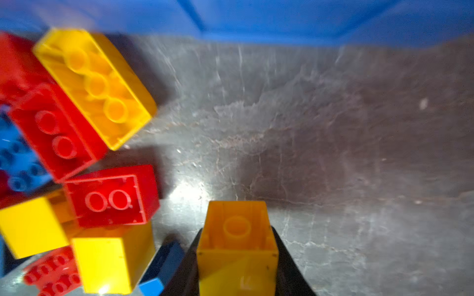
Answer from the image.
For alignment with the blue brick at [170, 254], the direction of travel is left.
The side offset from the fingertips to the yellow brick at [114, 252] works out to 74 millimetres left.
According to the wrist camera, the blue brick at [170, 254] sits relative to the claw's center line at 34 millimetres down.
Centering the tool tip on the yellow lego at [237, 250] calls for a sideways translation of 1 millimetre right.
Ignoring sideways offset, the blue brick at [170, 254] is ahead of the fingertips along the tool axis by 13 millimetres.
